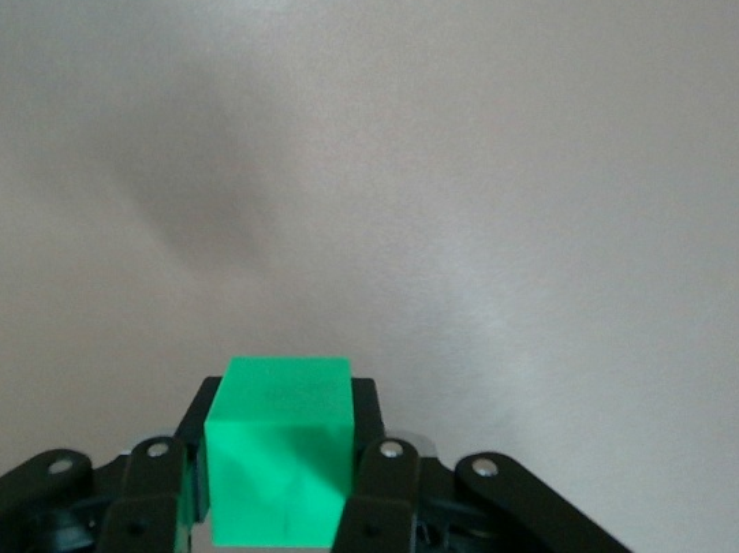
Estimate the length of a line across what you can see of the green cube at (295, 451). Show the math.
True size ~ 3.5 cm
Edge pixels: (206, 451), (353, 451)
Apparent size = 353 - 206 = 147 px
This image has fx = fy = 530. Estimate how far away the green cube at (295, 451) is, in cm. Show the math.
Depth = focal length * true size / apparent size = 530 * 3.5 / 147 = 12.6 cm
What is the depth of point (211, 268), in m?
0.241
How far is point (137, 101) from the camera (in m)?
0.225
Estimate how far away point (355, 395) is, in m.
0.146
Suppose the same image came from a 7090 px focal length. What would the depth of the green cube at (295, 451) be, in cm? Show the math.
Depth = focal length * true size / apparent size = 7090 * 3.5 / 147 = 168.8 cm
